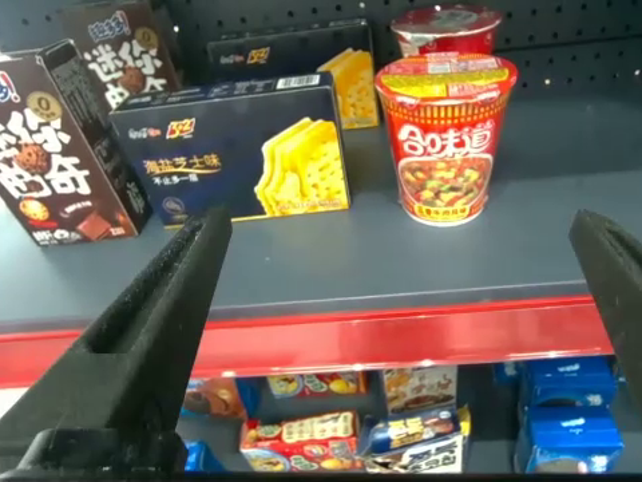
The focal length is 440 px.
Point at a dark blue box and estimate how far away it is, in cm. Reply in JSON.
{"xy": [240, 161], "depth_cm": 32.0}
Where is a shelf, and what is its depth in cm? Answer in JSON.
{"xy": [340, 268], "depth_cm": 30.1}
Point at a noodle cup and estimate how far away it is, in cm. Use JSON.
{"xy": [444, 141], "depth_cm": 27.6}
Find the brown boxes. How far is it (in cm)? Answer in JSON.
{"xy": [28, 147], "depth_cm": 30.3}
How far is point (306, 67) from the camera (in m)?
0.424
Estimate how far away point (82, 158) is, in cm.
30.9
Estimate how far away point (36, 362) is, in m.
0.290
